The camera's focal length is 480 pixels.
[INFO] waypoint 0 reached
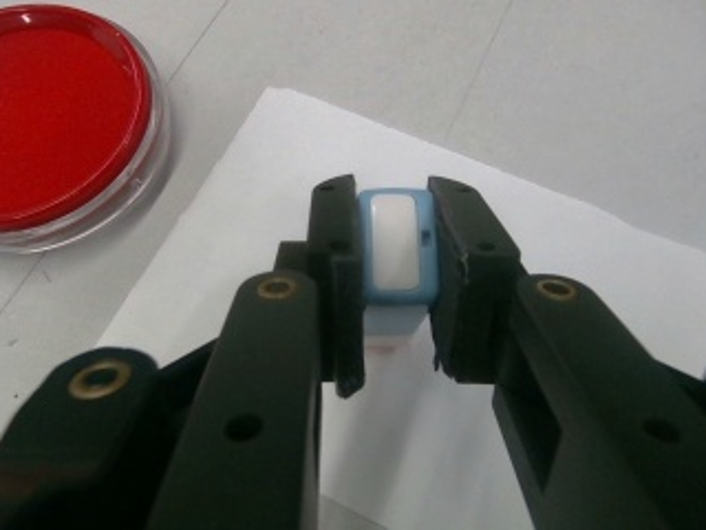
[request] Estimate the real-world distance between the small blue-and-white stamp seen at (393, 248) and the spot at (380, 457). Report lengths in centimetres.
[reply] about 5.5 cm
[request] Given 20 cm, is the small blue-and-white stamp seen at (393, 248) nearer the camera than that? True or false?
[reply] true
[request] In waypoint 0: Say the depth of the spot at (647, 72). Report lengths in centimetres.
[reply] about 15.8 cm
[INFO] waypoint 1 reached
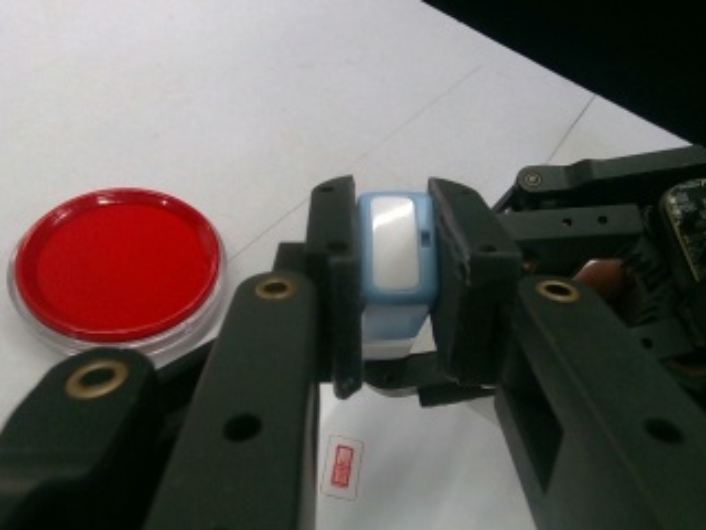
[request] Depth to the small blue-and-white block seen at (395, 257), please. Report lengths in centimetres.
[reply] about 10.2 cm
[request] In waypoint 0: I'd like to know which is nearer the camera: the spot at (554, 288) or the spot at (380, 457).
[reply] the spot at (554, 288)
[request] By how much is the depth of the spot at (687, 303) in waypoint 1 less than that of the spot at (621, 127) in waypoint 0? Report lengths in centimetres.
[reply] 2.4 cm
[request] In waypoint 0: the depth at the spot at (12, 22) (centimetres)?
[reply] about 14.6 cm
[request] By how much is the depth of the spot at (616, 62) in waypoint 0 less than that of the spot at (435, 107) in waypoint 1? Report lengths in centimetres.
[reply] 19.2 cm
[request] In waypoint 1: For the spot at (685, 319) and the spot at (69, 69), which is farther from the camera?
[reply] the spot at (69, 69)
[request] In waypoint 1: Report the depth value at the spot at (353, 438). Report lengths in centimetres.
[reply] about 18.2 cm
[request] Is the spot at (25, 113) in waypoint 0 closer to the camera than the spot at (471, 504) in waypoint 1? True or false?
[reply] true
